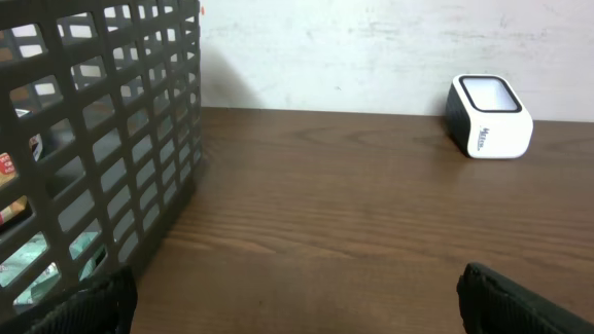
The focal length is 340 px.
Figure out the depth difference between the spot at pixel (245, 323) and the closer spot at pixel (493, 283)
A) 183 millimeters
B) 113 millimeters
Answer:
A
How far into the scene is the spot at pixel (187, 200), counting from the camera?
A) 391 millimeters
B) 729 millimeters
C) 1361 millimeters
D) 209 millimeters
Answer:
A
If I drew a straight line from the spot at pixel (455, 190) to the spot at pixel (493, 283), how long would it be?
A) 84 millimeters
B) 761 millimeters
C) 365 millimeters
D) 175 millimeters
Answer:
C
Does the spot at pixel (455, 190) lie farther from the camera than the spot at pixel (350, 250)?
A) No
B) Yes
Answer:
B
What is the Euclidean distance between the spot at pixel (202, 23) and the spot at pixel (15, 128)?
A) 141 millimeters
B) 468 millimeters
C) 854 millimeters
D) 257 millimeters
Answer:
B
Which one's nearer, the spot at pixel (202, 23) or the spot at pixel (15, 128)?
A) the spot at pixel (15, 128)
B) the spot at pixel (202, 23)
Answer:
A
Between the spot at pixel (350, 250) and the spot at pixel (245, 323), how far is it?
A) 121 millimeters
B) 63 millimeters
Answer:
A
